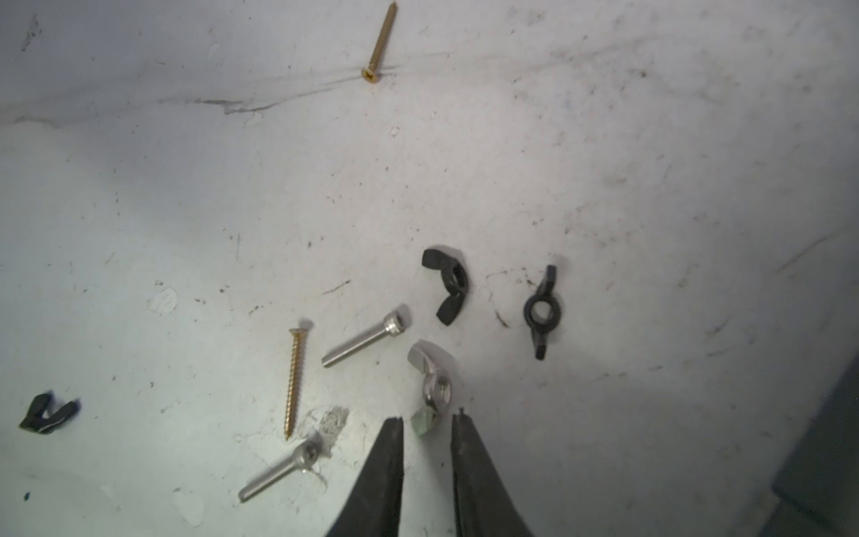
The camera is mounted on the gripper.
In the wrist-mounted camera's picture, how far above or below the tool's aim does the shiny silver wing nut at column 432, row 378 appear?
0.3 cm up.
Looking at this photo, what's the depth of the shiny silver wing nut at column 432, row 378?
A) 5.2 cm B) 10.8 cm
B)
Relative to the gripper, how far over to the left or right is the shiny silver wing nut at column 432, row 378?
0.4 cm right.
